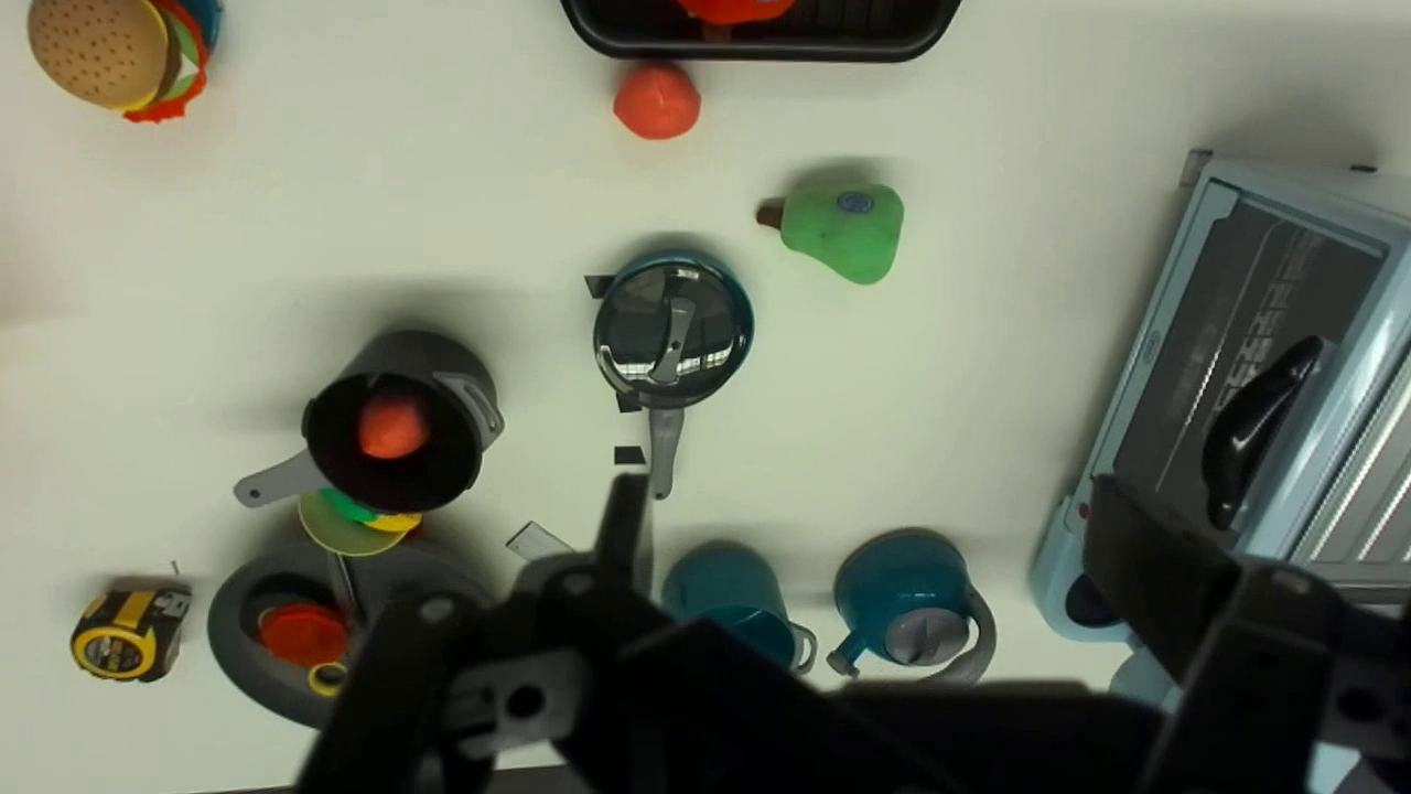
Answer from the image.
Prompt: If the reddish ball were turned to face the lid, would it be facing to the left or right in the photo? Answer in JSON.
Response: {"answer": "right"}

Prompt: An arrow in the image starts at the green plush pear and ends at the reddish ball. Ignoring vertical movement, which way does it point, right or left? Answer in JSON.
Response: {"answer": "left"}

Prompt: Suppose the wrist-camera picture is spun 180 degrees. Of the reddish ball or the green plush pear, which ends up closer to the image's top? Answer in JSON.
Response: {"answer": "the reddish ball"}

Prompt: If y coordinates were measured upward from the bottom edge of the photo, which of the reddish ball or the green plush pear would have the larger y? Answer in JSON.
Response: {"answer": "the green plush pear"}

